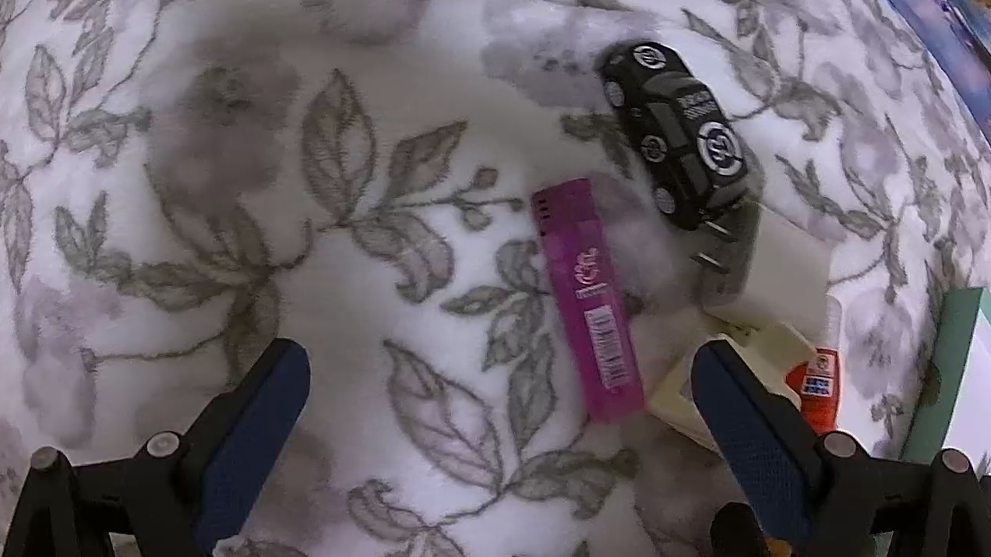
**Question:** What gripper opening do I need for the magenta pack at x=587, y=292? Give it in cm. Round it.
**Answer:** 2 cm

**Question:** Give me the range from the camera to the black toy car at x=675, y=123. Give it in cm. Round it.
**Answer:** 15 cm

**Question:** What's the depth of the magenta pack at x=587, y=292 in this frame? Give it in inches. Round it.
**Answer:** 6 in

